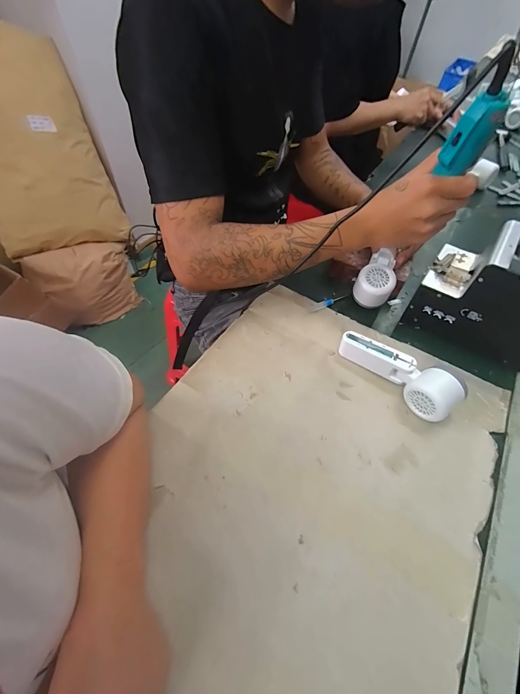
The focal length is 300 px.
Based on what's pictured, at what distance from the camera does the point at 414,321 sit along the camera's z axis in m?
0.501

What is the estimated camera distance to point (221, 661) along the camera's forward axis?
0.886 feet

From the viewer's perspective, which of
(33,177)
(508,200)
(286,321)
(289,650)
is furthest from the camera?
(33,177)

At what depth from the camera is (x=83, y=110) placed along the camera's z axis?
3.394 feet

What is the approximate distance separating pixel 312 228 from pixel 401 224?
4.45 inches

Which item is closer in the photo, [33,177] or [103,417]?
[103,417]

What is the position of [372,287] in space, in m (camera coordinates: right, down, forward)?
(0.175, -0.092, 0.476)

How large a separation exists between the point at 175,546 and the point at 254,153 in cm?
53.9

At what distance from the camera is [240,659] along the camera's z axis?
0.272 metres

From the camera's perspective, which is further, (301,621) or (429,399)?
(429,399)

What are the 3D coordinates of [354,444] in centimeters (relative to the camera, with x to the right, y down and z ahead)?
(12.1, 12.5, 38.9)

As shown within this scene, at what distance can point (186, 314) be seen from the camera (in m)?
0.736

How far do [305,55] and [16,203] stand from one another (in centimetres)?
105.9

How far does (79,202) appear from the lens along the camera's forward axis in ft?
3.634

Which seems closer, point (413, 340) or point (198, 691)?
point (198, 691)

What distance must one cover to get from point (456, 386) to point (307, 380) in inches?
7.34

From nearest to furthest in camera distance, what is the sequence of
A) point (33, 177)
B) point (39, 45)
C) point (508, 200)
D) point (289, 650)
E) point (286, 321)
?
point (289, 650)
point (286, 321)
point (508, 200)
point (39, 45)
point (33, 177)

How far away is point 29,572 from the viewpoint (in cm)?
19.0

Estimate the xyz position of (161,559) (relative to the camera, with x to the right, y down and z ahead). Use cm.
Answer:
(-9.9, 21.3, 30.5)

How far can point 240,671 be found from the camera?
26.8 cm

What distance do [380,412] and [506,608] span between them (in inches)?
8.48

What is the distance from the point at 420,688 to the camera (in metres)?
0.259

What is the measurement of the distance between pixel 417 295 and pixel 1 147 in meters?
1.266
